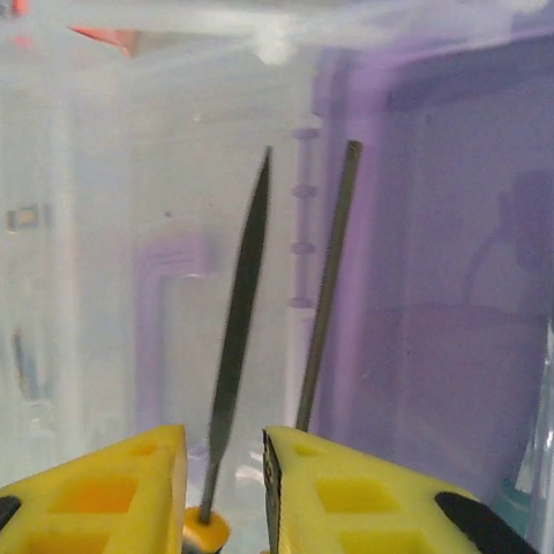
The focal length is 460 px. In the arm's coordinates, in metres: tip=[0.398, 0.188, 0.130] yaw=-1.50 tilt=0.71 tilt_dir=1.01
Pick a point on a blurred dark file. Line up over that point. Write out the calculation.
Blurred dark file: at (240, 313)
Where the gripper would land: (380, 350)
Offset right in the image ≈ -0.017 m
Offset up in the image ≈ 0.022 m
Image right, in the arm's axes = (cos(yaw), sin(yaw)) = (cos(-1.50), sin(-1.50)) = (0.071, -0.997)
Image up, in the arm's axes = (-sin(yaw), cos(yaw)) = (0.997, 0.071)
Move = offset right · image right + offset up · image up = -0.017 · (0.071, -0.997) + 0.022 · (0.997, 0.071) = (0.021, 0.019) m
Target = tip + move = (0.398, 0.188) + (0.021, 0.019) = (0.419, 0.207) m
Distance to move = √(0.021² + 0.019²) = 0.028 m
Lined up to begin with (within 0.02 m)? 0.028 ≥ 0.02, so no
